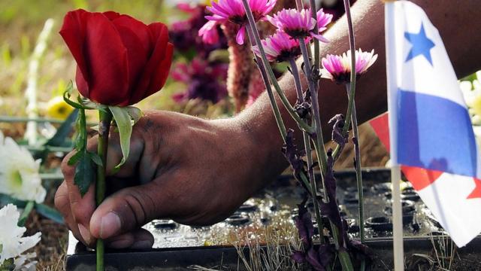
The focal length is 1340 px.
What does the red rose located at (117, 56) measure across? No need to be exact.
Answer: I'd put it at 7cm.
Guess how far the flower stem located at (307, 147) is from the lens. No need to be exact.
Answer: Looks like 85cm.
